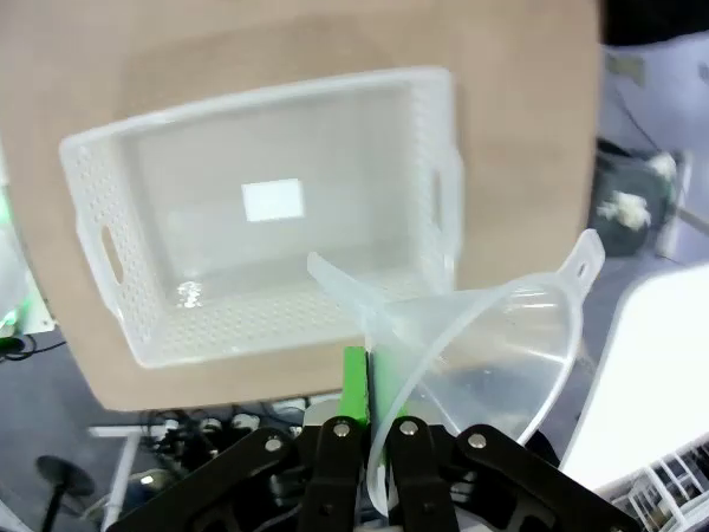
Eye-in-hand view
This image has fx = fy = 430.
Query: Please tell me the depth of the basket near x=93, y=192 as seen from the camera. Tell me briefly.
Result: Estimated at 11.6 inches.
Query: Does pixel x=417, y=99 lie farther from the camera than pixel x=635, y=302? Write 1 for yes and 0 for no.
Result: 0
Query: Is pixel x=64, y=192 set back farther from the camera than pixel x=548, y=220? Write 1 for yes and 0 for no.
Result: 0
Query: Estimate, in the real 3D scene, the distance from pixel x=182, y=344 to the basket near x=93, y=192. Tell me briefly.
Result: Somewhere around 6.2 inches.
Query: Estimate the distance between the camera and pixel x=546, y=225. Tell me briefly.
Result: Around 16.8 inches.
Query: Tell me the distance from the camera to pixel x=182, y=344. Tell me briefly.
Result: 14.4 inches, roughly.
